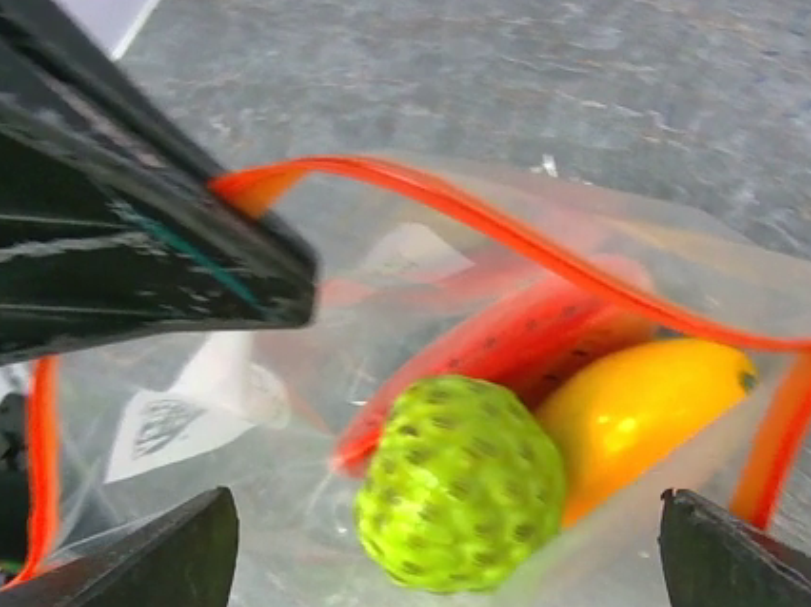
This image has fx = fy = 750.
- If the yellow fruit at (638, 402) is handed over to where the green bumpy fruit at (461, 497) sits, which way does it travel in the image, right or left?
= left
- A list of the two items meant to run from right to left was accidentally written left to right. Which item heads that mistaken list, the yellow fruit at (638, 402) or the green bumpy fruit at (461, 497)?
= the green bumpy fruit
